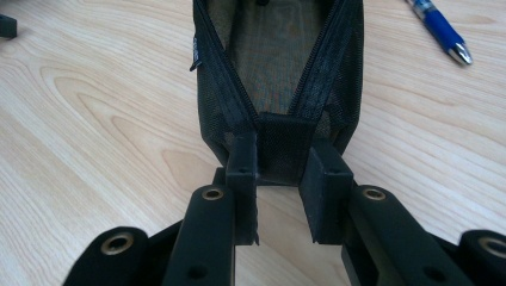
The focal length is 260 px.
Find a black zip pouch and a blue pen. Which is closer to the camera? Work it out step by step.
Black zip pouch: pixel (278, 48), depth ≈ 21.2 cm
Blue pen: pixel (450, 41), depth ≈ 18.5 cm
Compare the depths: 18.5 < 21.2
Closer: blue pen
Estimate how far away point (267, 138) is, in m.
0.091
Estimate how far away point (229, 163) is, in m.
0.080
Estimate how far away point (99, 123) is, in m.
0.202
